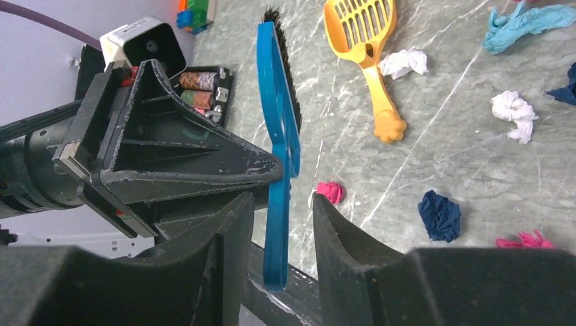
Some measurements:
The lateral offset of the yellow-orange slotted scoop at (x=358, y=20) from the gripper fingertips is 10.1 cm right.
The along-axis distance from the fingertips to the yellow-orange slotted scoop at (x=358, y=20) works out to 35.9 cm.
